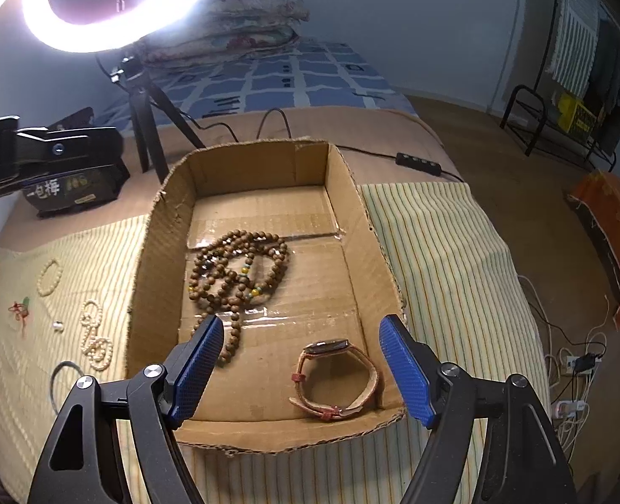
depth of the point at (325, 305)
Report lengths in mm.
213 mm

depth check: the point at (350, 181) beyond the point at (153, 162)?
No

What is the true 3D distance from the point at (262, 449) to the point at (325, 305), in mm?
129 mm

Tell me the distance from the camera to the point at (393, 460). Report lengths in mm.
141 mm

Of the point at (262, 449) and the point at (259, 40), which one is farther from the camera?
The point at (259, 40)

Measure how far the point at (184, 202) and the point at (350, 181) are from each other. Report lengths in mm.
171 mm

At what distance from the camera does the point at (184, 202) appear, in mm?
248 mm

